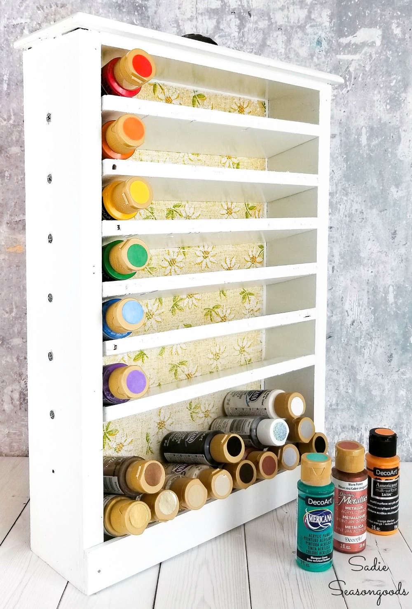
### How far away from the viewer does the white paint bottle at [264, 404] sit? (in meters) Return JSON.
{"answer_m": 0.928}

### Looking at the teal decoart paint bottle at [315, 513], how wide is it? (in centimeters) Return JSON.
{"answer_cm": 3.2}

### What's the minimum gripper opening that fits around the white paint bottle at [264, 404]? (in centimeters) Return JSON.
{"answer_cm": 2.9}

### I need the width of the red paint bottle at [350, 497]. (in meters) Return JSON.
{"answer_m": 0.030}

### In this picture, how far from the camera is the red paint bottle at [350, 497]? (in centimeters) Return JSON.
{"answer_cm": 82.2}

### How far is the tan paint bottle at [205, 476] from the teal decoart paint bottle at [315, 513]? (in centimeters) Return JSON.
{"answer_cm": 11.4}

